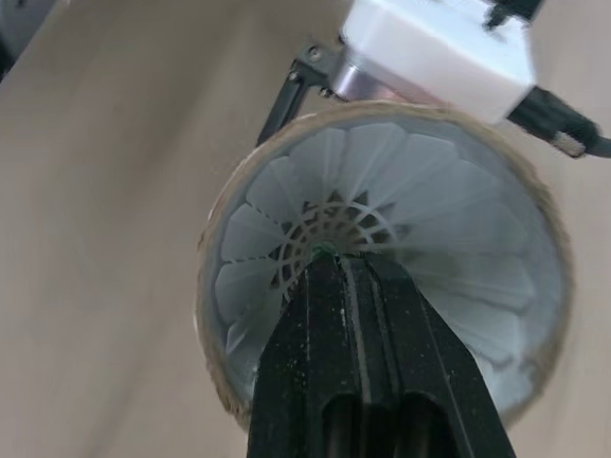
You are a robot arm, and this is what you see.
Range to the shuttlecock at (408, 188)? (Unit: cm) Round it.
10 centimetres
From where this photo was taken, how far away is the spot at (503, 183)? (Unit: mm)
91 millimetres
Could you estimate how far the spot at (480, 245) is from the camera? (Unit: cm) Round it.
10 centimetres
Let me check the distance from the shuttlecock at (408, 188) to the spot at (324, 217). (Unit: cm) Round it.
2 centimetres
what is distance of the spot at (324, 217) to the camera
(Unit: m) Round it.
0.11 metres
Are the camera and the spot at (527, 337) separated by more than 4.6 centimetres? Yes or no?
yes
